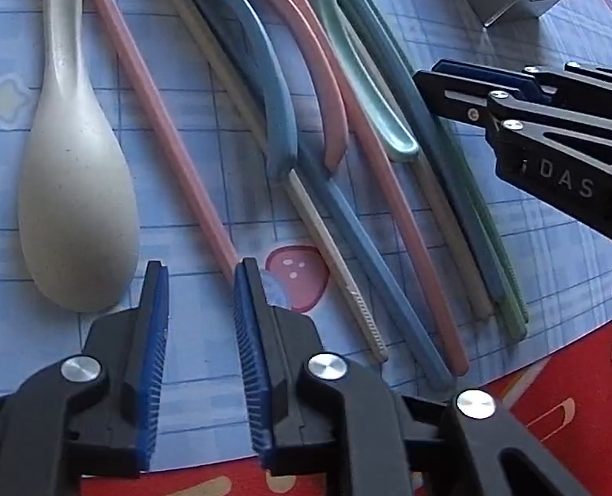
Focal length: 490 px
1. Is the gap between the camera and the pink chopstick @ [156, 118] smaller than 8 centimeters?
No.
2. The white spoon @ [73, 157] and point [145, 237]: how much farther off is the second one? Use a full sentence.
The difference in camera distance, point [145, 237] minus the white spoon @ [73, 157], is 2.3 centimeters.
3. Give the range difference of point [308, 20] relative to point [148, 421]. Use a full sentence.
The depth offset of point [308, 20] relative to point [148, 421] is 10.8 centimeters.
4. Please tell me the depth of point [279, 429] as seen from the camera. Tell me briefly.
The z-distance from the camera to point [279, 429] is 7.3 centimeters.
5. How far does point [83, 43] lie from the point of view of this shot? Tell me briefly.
Looking through the camera, point [83, 43] is about 15.3 centimeters away.
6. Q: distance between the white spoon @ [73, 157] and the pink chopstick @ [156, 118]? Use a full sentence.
The 3D distance between the white spoon @ [73, 157] and the pink chopstick @ [156, 118] comes to 3.7 centimeters.
